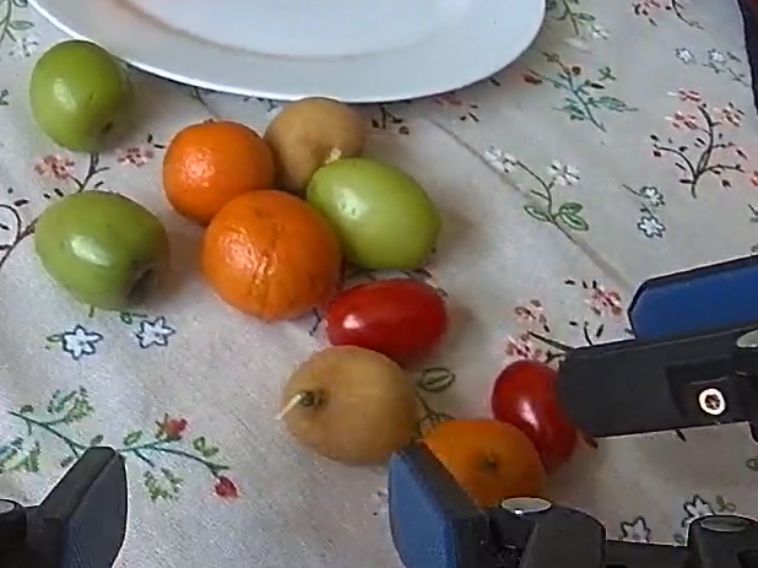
Compared with the green fruit at (x=385, y=221), the orange at (x=270, y=254) sits to the left in the photo.
The brown fruit at (x=345, y=404) is offset from the orange at (x=270, y=254), in the camera's directions, by 16 mm to the right, 32 mm down and 21 mm back.
Sliding the brown fruit at (x=345, y=404) over to the green fruit at (x=385, y=221) would move it in the image in this vertical direction: up.
